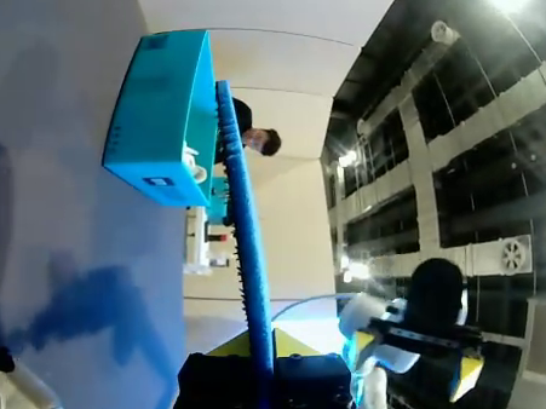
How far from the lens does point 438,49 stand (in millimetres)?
3447

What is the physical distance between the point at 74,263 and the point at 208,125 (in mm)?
596

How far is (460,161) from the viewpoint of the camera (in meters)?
3.353

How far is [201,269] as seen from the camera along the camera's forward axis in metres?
1.828

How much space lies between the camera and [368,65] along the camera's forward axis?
4810 mm

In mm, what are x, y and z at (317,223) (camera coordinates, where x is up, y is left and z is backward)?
(-193, -469, -2652)

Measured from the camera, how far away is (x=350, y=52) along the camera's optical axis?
1.871 metres

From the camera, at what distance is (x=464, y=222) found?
3177 mm

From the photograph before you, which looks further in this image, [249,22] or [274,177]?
[274,177]

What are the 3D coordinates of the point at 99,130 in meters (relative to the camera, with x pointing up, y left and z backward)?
(0.125, 0.268, -0.324)

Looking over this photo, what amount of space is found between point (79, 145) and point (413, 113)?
5.209 meters

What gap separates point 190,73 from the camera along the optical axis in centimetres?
38.6

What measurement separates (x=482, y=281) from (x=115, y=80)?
4333 millimetres

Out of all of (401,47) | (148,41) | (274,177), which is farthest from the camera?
(401,47)

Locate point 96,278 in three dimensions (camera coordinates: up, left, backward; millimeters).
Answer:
(-110, 278, -320)

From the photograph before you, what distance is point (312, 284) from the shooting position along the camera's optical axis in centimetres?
233.3

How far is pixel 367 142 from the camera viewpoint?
570.2 centimetres

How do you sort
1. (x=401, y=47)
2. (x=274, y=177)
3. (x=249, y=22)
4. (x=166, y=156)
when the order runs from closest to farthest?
(x=166, y=156) < (x=249, y=22) < (x=274, y=177) < (x=401, y=47)

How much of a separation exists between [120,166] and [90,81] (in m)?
0.151

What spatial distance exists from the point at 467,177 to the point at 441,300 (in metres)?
4.184

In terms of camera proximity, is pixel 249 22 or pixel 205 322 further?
pixel 205 322

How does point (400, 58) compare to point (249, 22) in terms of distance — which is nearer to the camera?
point (249, 22)

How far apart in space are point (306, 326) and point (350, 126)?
230.67 inches
